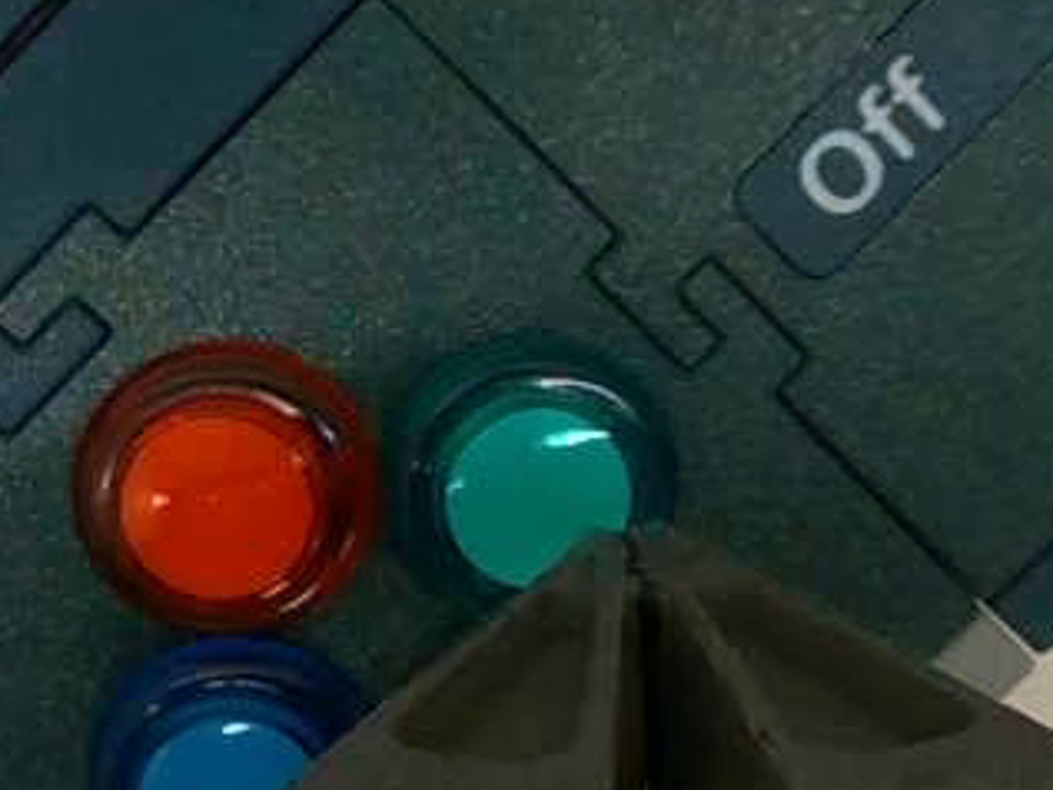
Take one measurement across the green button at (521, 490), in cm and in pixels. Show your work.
Actual span ≈ 2.0 cm
Opposite edges: (451, 532), (611, 438)
Span in the image = √((611 - 451)² + (532 - 438)²) = 186 px
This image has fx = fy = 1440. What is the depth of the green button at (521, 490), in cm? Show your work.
Depth = focal length · actual span / span in the image = 1440 · 2.0 / 186 = 15.5 cm
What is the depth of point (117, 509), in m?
0.149
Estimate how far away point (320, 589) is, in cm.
15.4
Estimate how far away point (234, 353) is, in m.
0.153
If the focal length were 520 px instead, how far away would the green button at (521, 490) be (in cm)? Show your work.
Depth = focal length · actual span / span in the image = 520 · 2.0 / 186 = 5.6 cm
